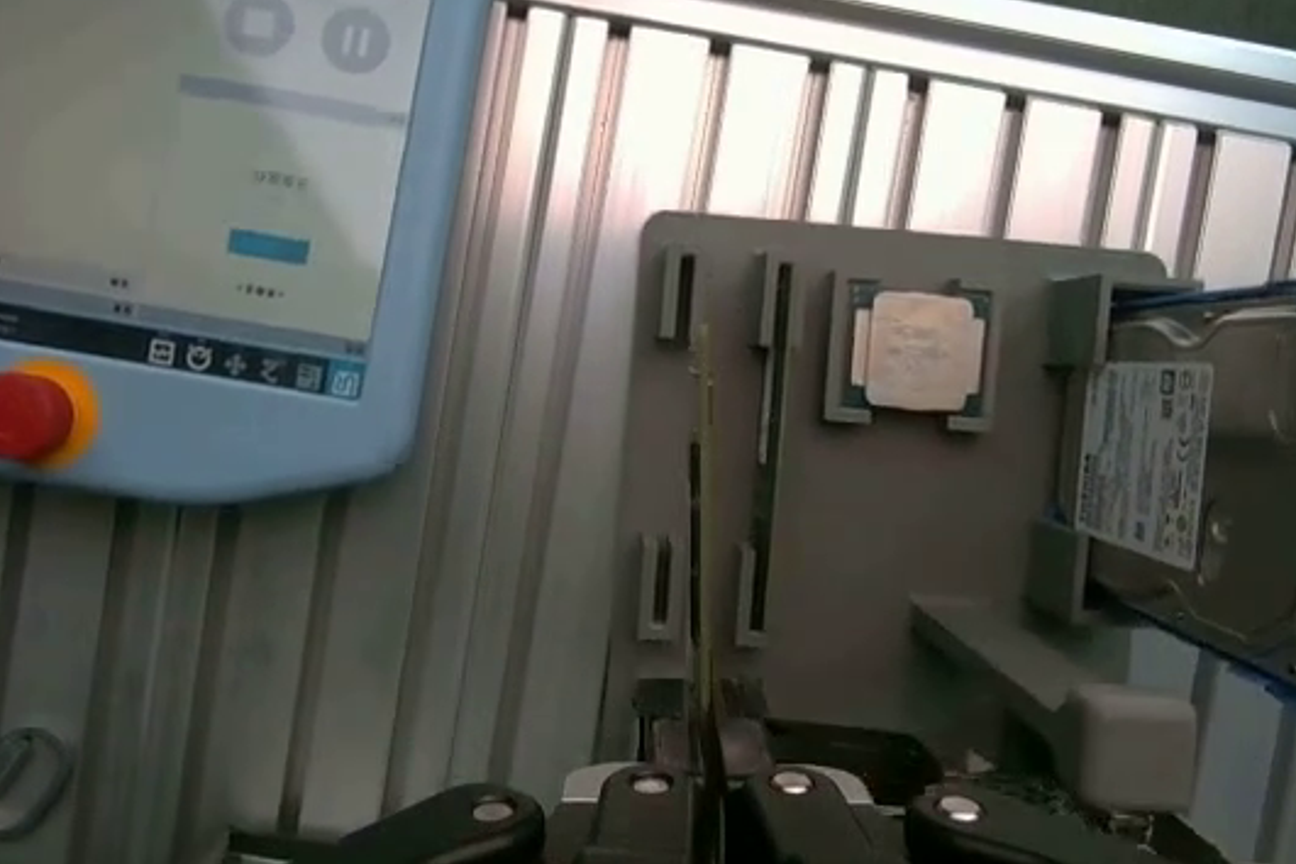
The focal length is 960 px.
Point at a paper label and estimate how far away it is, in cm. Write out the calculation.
Location: (1141, 462)
Opposite edges: (1130, 550), (1154, 361)
Size in the image = sqrt((1154 - 1130)**2 + (550 - 361)**2) = 191 px
Real size ~ 6.2 cm
Distance from the camera = focal length * real size / size in the image = 960 * 6.2 / 191 = 31.2 cm
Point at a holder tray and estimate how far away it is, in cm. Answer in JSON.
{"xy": [892, 533], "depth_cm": 37.2}
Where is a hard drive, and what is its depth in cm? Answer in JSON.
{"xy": [1263, 442], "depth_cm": 25.5}
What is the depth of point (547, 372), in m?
0.37
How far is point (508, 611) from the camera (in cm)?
37.4
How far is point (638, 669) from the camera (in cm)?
37.1
